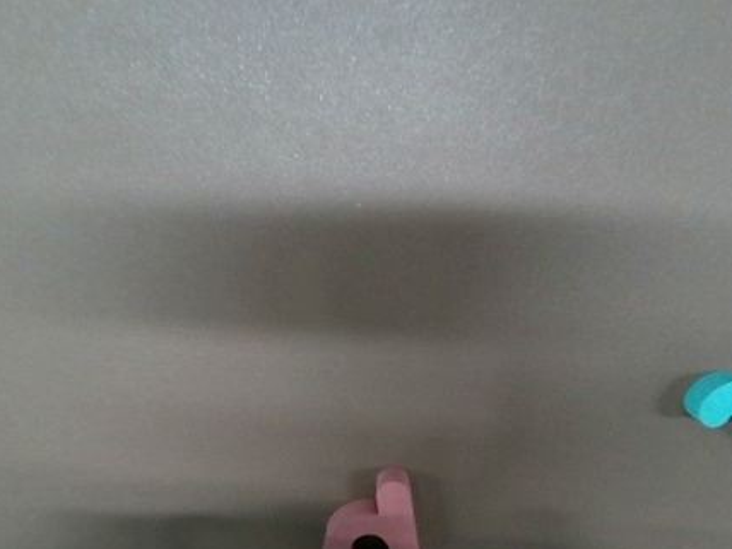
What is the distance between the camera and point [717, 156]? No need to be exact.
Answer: 16 centimeters
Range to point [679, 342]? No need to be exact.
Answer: 17 centimeters
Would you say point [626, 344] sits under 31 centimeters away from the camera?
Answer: Yes
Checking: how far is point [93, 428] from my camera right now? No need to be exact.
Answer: 17 centimeters
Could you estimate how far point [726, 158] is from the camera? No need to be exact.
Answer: 16 centimeters
